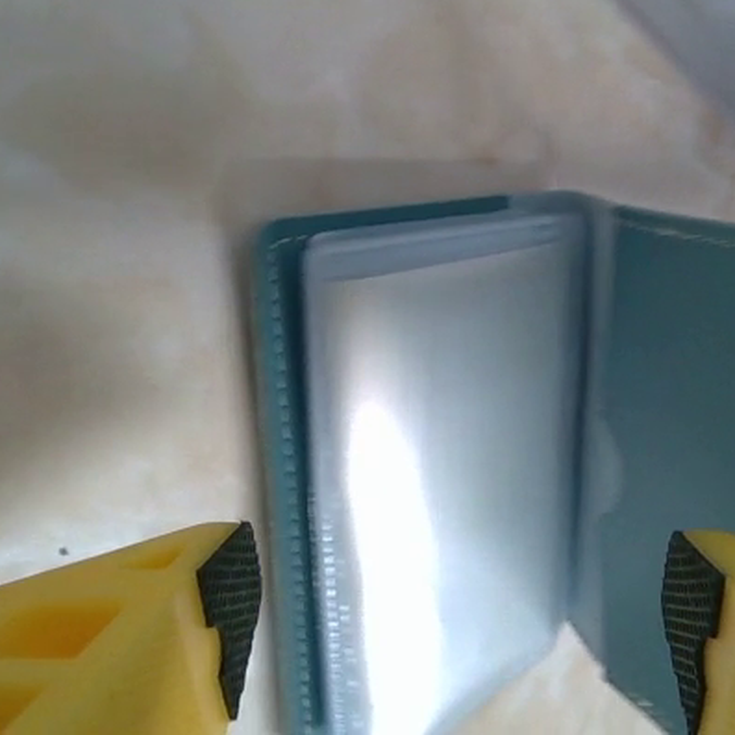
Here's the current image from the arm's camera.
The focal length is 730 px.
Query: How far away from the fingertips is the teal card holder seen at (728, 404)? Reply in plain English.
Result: Roughly 5.5 cm.
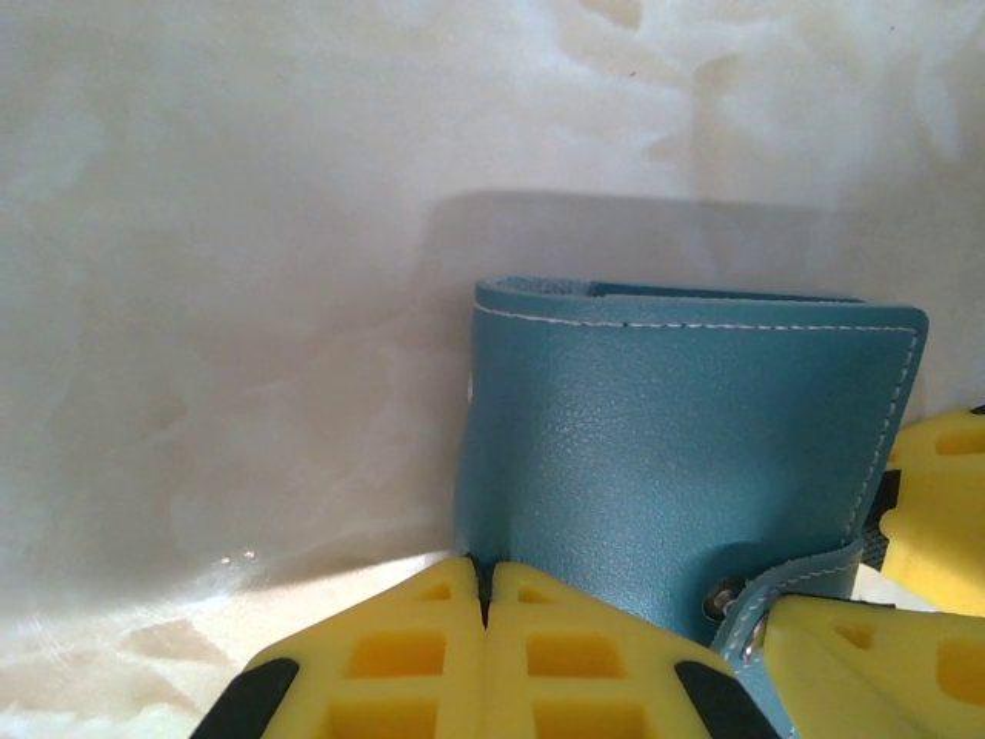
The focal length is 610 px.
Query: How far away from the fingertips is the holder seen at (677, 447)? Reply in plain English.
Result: Roughly 3.7 cm.
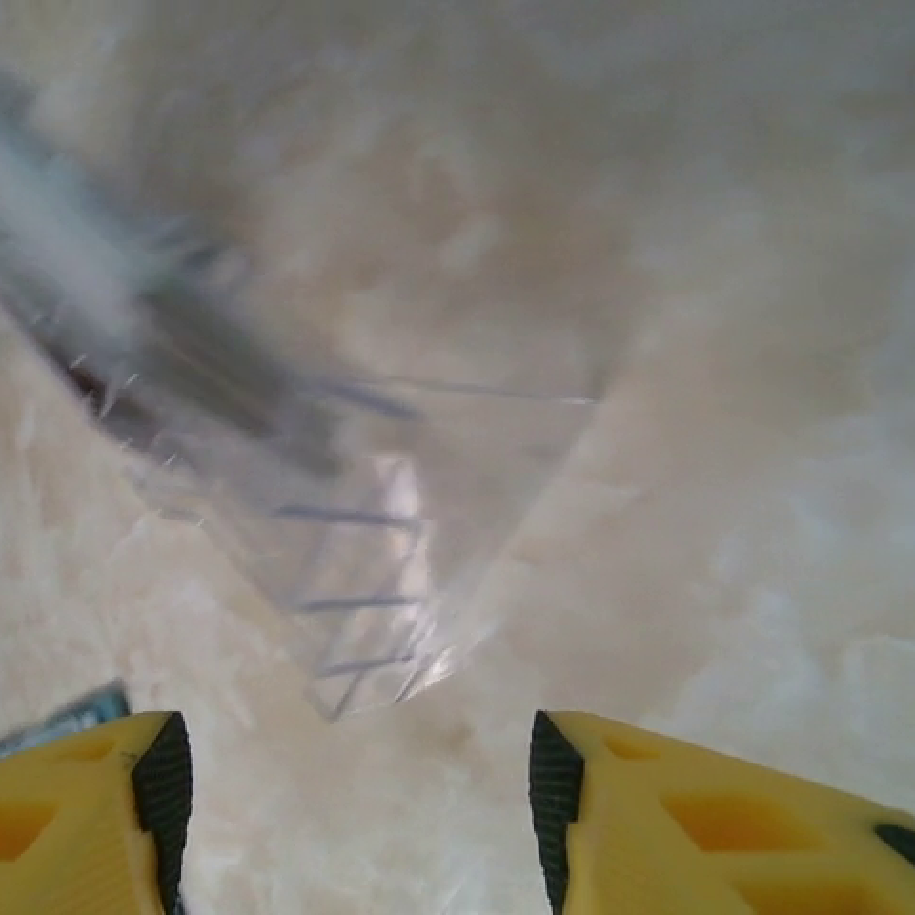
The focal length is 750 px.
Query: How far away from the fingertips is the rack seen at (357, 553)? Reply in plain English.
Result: Roughly 12.8 cm.
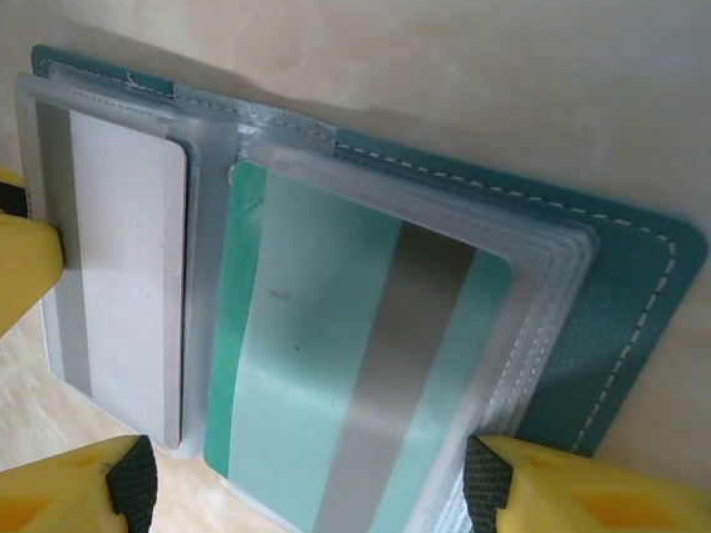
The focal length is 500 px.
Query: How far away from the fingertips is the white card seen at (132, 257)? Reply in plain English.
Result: Roughly 6.3 cm.
